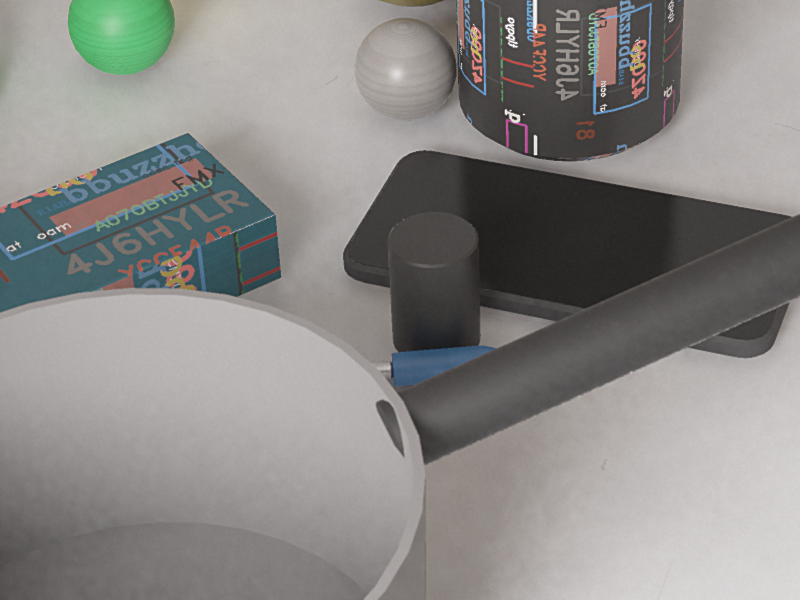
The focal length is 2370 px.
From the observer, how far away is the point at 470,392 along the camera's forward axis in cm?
65.6

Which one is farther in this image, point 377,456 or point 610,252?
point 610,252

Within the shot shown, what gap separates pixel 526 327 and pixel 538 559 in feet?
0.370

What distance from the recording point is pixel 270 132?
3.035 ft

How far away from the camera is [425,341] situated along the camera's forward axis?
0.806 m

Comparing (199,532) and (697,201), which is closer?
(199,532)

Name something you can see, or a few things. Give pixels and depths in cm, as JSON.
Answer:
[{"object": "ball", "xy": [405, 69], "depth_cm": 90.0}]

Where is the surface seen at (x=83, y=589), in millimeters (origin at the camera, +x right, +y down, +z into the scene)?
(-98, 89, 732)

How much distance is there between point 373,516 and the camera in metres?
0.700

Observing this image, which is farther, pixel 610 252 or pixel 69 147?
pixel 69 147

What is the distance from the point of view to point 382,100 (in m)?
0.907

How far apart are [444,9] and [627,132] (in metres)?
0.131

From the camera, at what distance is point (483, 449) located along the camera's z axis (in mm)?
780

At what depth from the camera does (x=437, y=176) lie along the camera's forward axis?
0.884 meters

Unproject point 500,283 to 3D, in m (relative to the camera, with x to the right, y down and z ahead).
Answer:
(0.035, -0.006, 0.834)

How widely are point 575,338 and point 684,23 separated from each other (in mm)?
343

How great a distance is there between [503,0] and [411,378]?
0.152 meters

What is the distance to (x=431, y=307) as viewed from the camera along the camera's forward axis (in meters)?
0.796
